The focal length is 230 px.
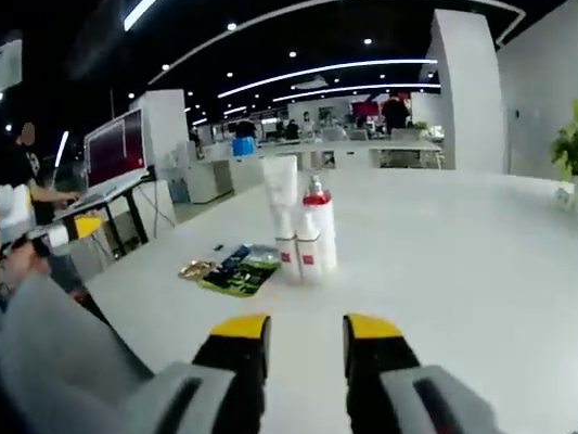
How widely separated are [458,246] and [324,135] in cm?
453.9

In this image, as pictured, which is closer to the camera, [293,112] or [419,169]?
[419,169]

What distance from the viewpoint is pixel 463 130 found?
1823 millimetres

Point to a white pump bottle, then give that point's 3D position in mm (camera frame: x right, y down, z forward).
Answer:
[322, 226], at (46, 13, 311)

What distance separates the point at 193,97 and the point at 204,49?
7.996 feet

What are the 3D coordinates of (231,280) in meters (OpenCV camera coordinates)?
(-0.098, 0.107, 0.367)

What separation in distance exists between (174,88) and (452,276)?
19.502 feet

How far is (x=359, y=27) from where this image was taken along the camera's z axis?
261.3 cm

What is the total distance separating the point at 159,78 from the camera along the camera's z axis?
11.728 ft

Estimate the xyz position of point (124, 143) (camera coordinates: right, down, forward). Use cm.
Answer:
(-60.1, -25.9, 63.0)

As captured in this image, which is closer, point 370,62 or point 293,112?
point 370,62

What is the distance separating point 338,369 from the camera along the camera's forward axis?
190mm

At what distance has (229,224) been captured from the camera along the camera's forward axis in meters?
0.63

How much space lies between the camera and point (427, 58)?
3.17 meters

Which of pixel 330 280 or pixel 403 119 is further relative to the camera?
pixel 403 119

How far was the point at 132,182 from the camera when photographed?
572mm

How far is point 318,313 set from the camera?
10.83 inches

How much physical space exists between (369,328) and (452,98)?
108.30 inches

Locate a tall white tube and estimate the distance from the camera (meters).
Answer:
(283, 213), 0.305 meters
